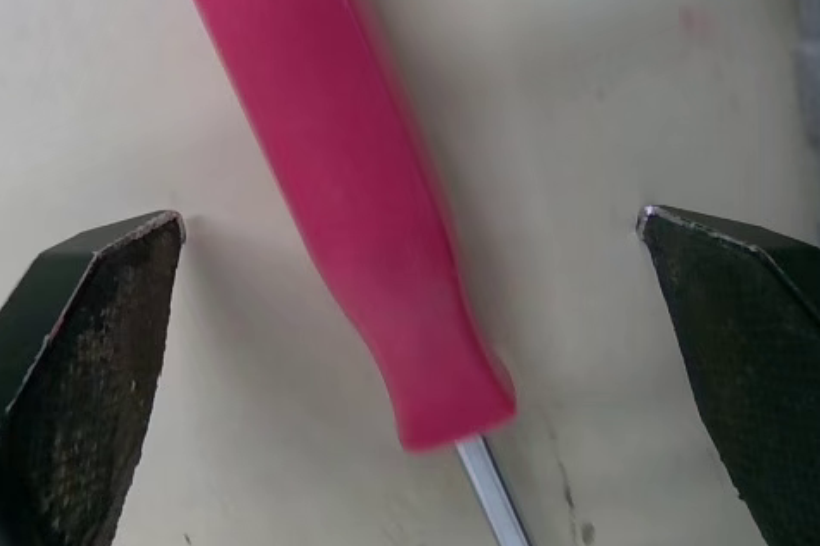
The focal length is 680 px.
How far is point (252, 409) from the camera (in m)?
0.11
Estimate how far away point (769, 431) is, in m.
0.07
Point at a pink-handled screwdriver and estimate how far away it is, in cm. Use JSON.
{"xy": [333, 140], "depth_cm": 8.4}
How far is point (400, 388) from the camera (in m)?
0.09
